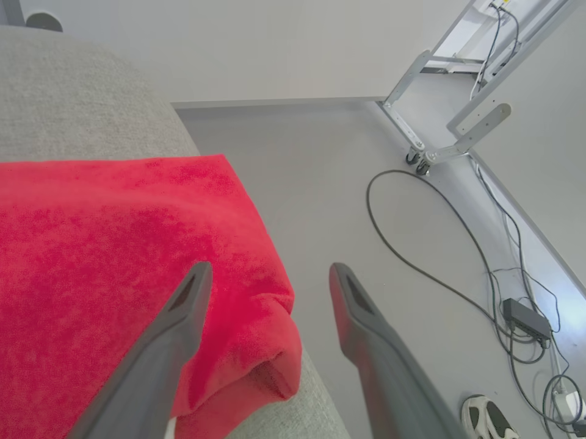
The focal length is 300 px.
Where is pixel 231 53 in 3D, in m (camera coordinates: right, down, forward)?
(-0.119, -0.319, 0.571)

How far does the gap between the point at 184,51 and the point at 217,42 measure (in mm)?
62

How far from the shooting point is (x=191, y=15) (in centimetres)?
47.9

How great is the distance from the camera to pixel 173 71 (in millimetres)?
541

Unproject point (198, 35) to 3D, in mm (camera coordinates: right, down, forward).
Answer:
(-165, -322, 512)

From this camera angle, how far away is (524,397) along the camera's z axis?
607mm

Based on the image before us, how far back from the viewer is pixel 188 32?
499mm

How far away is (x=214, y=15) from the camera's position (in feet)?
1.632

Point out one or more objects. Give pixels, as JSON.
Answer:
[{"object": "power adapter", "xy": [525, 317]}, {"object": "garment", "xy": [28, 256]}]

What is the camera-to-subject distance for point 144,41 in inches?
18.57

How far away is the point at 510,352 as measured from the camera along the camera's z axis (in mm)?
649

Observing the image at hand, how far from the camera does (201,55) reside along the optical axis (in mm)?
546
